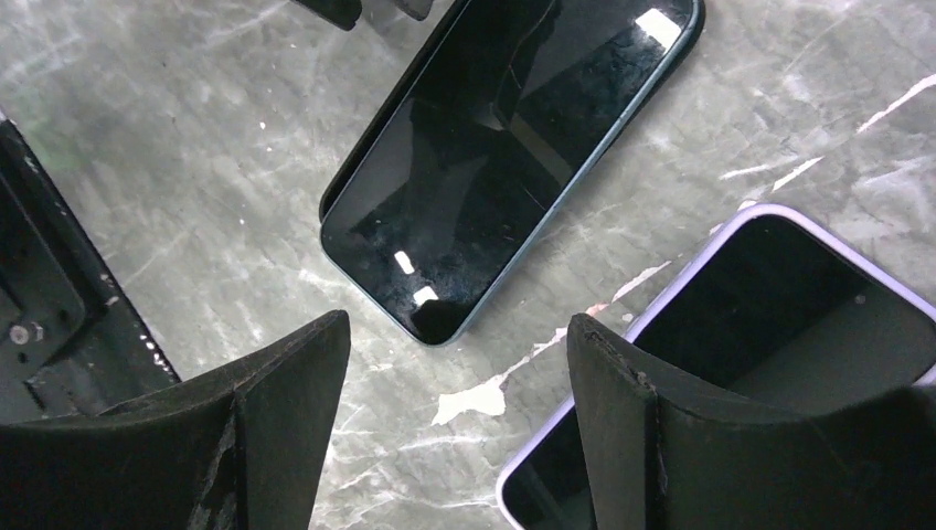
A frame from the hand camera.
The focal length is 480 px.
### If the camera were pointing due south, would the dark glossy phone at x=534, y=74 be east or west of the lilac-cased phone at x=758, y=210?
east

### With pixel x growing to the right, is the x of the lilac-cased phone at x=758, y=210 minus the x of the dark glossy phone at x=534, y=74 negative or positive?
positive

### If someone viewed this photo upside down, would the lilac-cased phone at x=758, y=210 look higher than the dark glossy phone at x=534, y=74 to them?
yes

